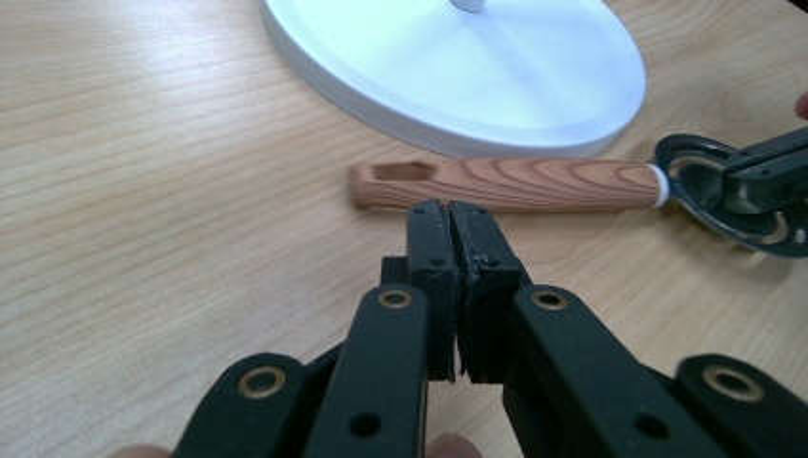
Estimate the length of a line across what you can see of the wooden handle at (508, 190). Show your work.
Real span ≈ 1.9 cm
Opposite edges: (508, 159), (508, 210)
Span in pixels = 210 - 159 = 51 px
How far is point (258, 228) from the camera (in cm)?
12.9
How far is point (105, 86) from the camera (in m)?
0.14
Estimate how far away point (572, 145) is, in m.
0.17
